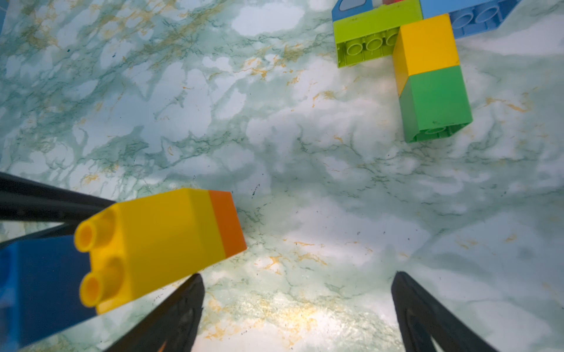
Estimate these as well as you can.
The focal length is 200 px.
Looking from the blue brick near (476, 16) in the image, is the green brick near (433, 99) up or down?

down

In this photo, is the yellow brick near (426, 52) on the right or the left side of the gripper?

right

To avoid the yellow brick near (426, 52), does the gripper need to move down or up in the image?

down

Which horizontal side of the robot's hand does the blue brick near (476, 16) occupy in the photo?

right

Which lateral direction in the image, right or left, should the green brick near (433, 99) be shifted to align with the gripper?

left

